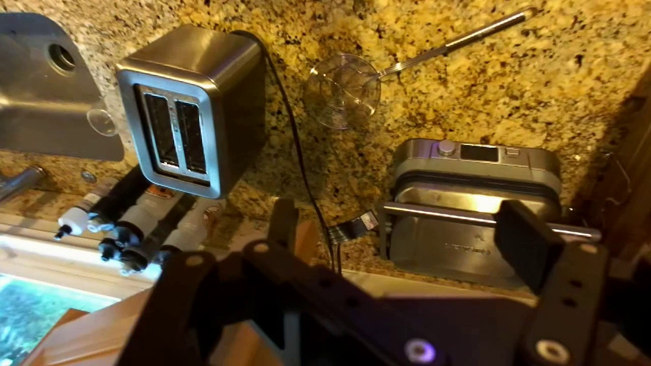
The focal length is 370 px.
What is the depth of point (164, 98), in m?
0.61
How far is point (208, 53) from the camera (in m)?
0.64
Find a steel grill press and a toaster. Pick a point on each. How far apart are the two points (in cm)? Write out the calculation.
Steel grill press: at (457, 244), depth ≈ 69.8 cm
Toaster: at (173, 117), depth ≈ 63.2 cm
Offset across the image ≈ 55.3 cm
Depth offset = 69.8 - 63.2 = 6.6 cm
Straight-line distance = √(offset across the image² + depth offset²) = √(55.3² + 6.6²) = 55.7 cm
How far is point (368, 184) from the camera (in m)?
0.87
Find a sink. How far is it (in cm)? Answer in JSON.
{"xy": [46, 117], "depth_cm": 115.3}
